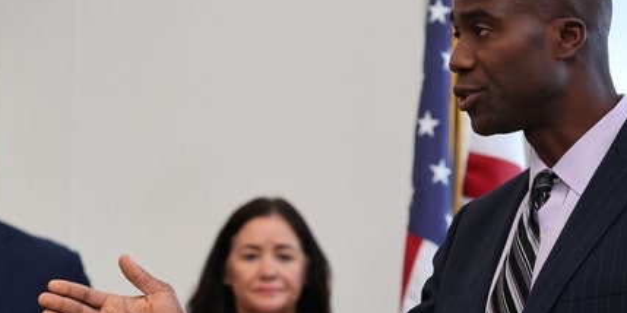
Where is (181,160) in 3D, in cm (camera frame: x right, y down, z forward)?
(-52, 1, 1179)

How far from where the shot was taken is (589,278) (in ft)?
14.7

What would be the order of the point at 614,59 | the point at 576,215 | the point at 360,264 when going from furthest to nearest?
the point at 360,264
the point at 614,59
the point at 576,215

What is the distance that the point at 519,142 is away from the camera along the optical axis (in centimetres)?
938

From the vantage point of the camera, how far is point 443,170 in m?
9.41

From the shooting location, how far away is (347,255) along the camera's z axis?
11.3 meters

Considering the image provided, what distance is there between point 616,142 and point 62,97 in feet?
24.4

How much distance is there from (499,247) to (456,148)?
15.6ft

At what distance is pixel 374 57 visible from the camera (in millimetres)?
11328

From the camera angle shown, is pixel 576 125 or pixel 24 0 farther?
pixel 24 0

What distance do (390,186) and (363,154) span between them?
18cm

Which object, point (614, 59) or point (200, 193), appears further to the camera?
point (200, 193)

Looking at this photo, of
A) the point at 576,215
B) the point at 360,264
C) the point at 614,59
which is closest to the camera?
the point at 576,215

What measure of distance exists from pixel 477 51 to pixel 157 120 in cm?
715

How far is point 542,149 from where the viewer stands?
485cm

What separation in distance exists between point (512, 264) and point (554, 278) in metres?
0.28

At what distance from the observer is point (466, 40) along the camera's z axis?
479 cm

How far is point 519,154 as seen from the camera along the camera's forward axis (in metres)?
9.38

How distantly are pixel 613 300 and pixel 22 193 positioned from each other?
25.9ft

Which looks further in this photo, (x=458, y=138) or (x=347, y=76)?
(x=347, y=76)

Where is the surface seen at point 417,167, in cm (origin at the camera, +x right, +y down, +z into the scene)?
(33, 3, 946)

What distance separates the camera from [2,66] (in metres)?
12.1

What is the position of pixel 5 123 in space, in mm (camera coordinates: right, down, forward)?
(-1246, -133, 12170)
